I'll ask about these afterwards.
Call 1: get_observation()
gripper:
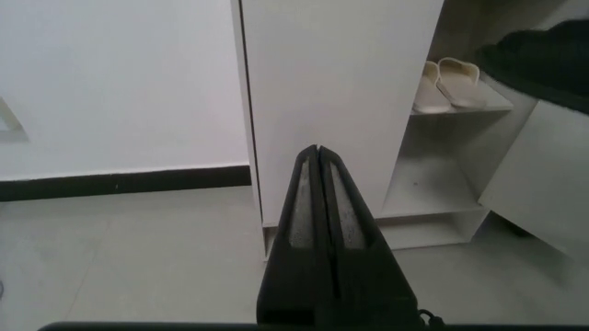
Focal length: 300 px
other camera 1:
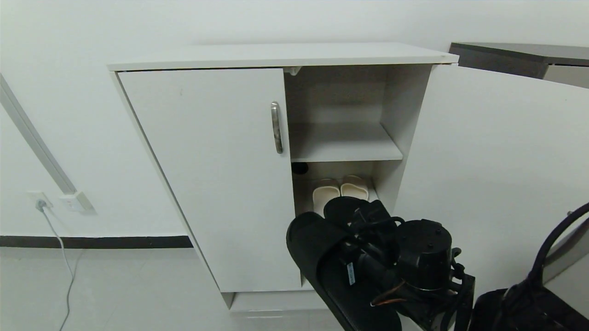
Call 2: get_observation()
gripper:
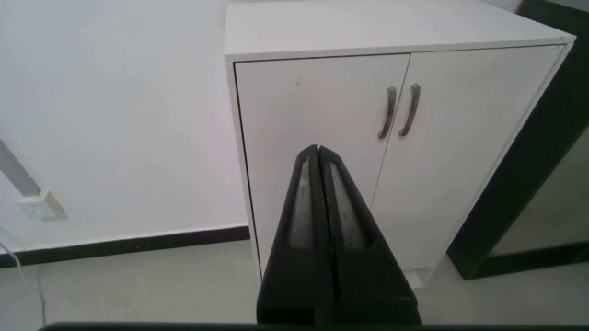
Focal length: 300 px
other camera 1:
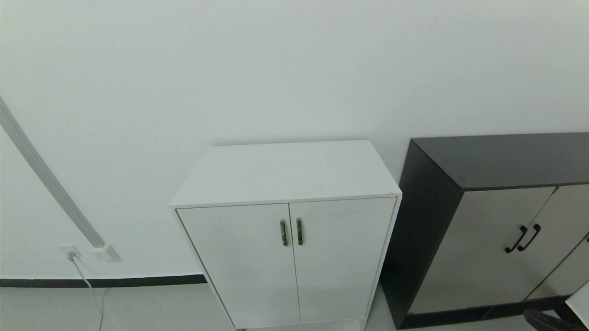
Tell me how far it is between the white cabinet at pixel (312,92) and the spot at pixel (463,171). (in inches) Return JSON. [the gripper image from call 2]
{"value_in": 15.2}
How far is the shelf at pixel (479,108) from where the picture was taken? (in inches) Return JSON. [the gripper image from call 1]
{"value_in": 21.9}
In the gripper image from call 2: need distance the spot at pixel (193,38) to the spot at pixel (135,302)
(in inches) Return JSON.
{"value_in": 31.7}
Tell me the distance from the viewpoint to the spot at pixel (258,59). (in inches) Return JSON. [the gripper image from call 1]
{"value_in": 15.1}
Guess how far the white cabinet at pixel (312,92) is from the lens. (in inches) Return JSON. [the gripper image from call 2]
{"value_in": 17.2}
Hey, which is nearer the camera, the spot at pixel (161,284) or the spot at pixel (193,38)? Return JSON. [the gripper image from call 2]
{"value": "spot at pixel (193,38)"}
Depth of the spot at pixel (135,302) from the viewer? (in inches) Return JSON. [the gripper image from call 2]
{"value_in": 36.7}
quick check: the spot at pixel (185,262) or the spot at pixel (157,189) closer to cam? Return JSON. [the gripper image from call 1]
{"value": "spot at pixel (185,262)"}
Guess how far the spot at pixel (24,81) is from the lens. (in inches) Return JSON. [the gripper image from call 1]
{"value_in": 25.7}
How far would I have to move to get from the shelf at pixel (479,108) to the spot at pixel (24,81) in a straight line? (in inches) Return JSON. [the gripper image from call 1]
{"value_in": 36.9}
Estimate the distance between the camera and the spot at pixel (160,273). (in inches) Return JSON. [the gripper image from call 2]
{"value_in": 39.3}
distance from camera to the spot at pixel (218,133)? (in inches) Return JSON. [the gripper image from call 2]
{"value_in": 31.1}
